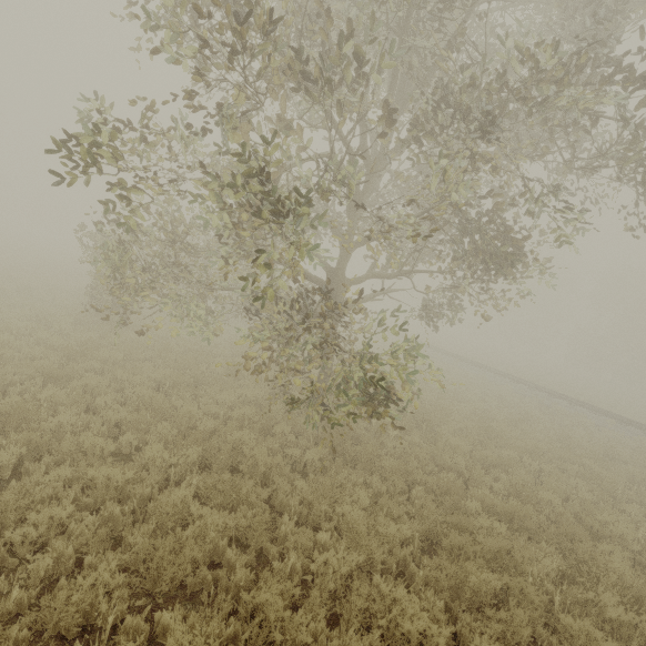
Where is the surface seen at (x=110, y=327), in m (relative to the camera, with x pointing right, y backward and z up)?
(-8.24, -13.45, -0.21)

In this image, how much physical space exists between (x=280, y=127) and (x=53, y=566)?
7.49 m

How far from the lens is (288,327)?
6511 millimetres

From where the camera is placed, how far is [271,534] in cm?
516

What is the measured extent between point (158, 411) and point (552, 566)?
27.6ft

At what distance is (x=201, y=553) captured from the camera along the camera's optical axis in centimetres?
458

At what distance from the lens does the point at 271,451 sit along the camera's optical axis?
7850 mm

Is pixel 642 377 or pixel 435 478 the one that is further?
pixel 642 377

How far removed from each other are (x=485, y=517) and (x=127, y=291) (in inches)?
363

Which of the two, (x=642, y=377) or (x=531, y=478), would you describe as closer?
(x=531, y=478)

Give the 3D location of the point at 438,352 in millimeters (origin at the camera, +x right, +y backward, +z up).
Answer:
(10011, -31193, -2595)

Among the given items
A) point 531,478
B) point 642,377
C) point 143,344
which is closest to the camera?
point 531,478

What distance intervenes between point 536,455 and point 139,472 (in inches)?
446

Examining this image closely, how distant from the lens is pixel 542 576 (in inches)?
238

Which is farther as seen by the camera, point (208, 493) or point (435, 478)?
point (435, 478)

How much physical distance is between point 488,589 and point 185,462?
17.1 feet

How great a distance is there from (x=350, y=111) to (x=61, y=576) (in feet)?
27.5

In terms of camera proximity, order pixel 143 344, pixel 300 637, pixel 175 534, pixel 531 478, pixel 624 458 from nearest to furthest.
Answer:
pixel 300 637 < pixel 175 534 < pixel 531 478 < pixel 143 344 < pixel 624 458

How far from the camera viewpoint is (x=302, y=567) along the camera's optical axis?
4988 mm

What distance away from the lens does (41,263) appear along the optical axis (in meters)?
24.4

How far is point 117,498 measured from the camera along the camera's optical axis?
529cm

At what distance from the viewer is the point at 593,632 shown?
4.69 metres
